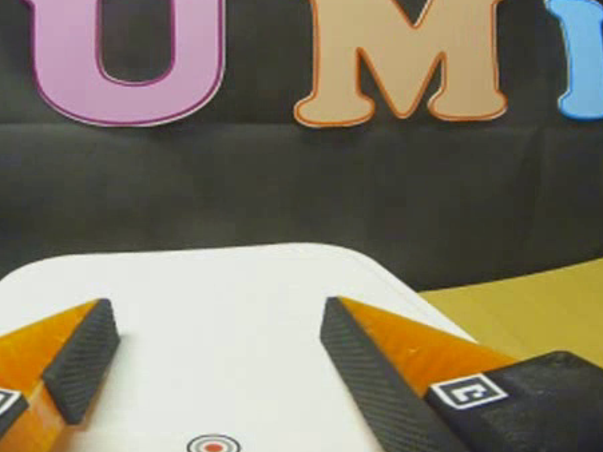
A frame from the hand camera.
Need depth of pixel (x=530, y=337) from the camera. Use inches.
22.0in
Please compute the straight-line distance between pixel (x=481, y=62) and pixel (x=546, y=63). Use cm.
14.2cm
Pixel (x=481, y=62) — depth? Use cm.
56.2cm
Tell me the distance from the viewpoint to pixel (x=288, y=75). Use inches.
20.6in
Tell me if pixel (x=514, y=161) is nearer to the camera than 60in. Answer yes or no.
yes
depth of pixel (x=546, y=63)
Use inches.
22.8in
